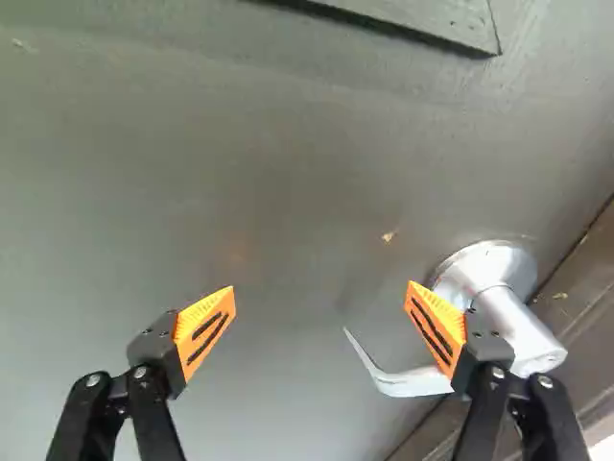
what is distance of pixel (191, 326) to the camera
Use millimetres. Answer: Estimated at 131 millimetres.
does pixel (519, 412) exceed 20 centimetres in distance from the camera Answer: No
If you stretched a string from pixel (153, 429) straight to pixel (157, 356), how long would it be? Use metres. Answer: The distance is about 0.032 metres.
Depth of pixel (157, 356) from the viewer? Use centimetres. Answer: It's about 10.7 centimetres away.
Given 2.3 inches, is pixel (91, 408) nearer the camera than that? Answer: No
